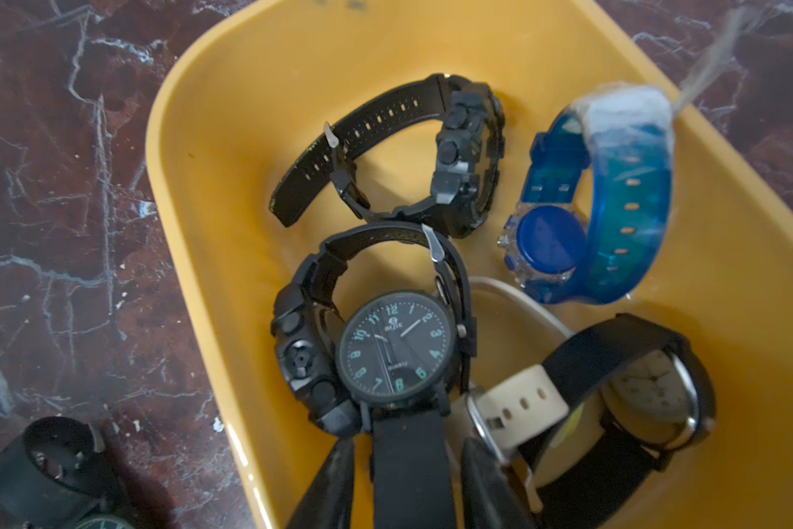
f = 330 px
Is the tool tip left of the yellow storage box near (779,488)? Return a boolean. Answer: true
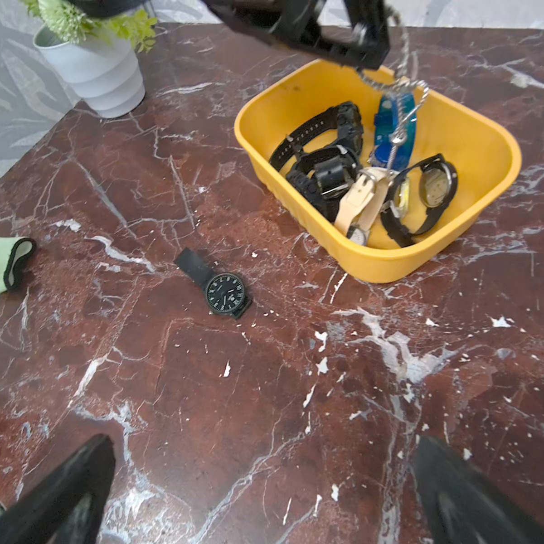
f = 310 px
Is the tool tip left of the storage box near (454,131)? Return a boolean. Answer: true
